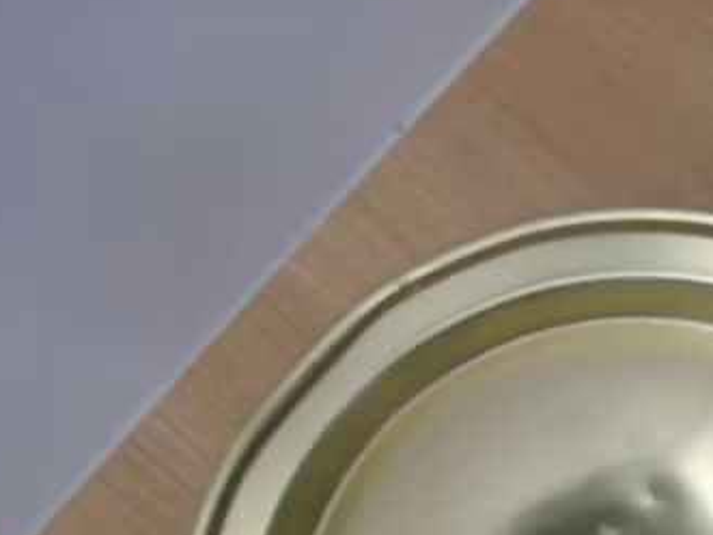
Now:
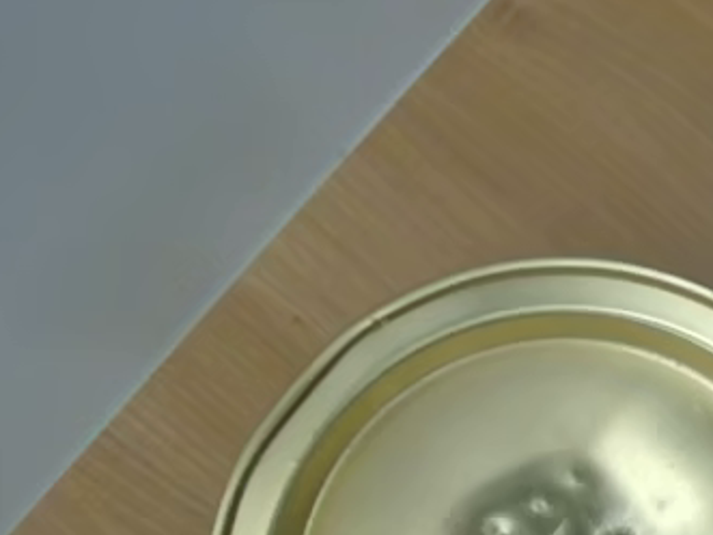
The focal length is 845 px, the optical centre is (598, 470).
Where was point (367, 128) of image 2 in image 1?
[428, 100]
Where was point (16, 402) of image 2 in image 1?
[42, 402]
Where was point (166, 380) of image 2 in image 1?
[198, 381]
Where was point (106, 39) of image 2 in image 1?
[159, 16]
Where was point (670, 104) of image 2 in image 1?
out of view
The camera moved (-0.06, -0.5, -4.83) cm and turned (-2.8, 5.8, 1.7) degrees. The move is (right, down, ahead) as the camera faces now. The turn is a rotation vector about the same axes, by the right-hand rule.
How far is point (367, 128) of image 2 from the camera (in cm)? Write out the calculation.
In image 1: (428, 100)
Lens distortion: small
Without the rotation = (428, 100) rotated by (2.8, -5.8, -1.7) degrees = (319, 46)
Disparity in y = 46 - 128 = -82 px
Pixels from centre = 46 - 470 = -424 px
Depth = (focal length * move down - pixels from centre * move ahead) / disparity = (845 * (-0.5) - (-424) * (-4.83)) / (-82) = (-422.5 - 2047.92) / (-82) = -2470.42 / (-82) = 30.1 cm
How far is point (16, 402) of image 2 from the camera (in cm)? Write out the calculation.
In image 1: (42, 402)
Lens distortion: too large to triangulate
Depth ~ 31.0 cm
